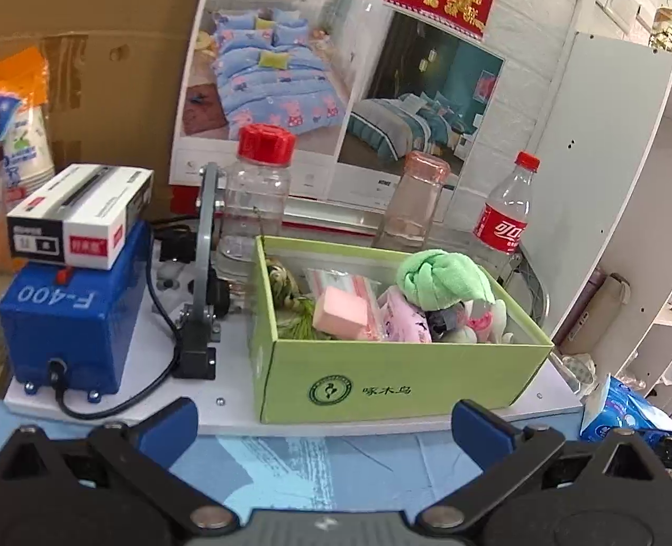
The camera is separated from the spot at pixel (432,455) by 12 inches.
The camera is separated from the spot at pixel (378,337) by 13 inches.
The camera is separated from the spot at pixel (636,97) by 14 inches.
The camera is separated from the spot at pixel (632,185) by 15 inches.
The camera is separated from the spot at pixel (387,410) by 13 inches.
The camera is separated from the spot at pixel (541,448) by 3 inches.
